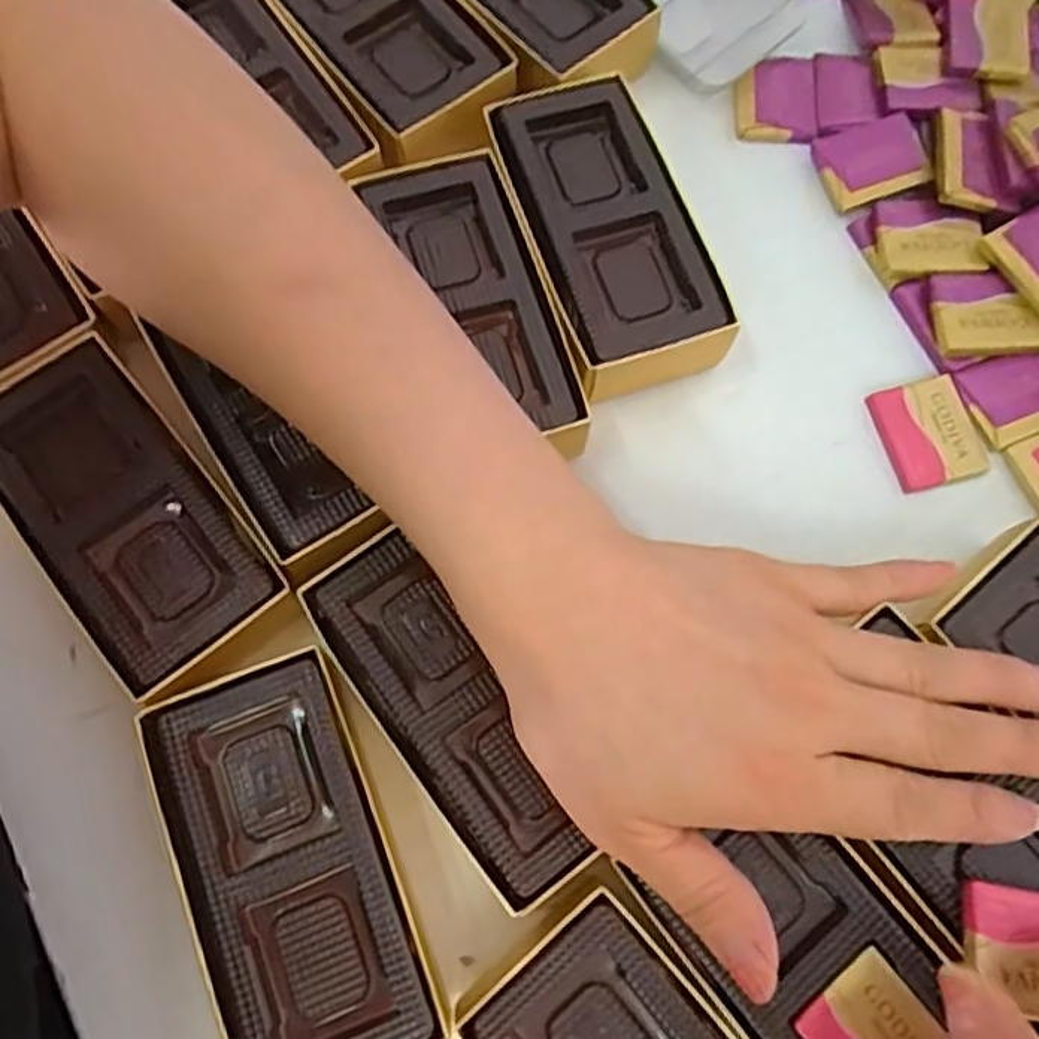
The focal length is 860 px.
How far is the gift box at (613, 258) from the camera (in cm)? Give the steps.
Opposite edges: (561, 86), (671, 381)
Actual span ≈ 11.6 cm
Apparent span = √((671 − 561)² + (381 − 86)²) = 315 px
Distance = focal length × actual span ÷ apparent span = 860 × 11.6 ÷ 315 = 31.7 cm
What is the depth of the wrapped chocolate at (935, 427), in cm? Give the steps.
Opposite edges: (906, 383), (950, 483)
Actual span ≈ 4.0 cm
Apparent span = √((950 − 906)² + (483 − 383)²) = 109 px
Distance = focal length × actual span ÷ apparent span = 860 × 4.0 ÷ 109 = 31.6 cm
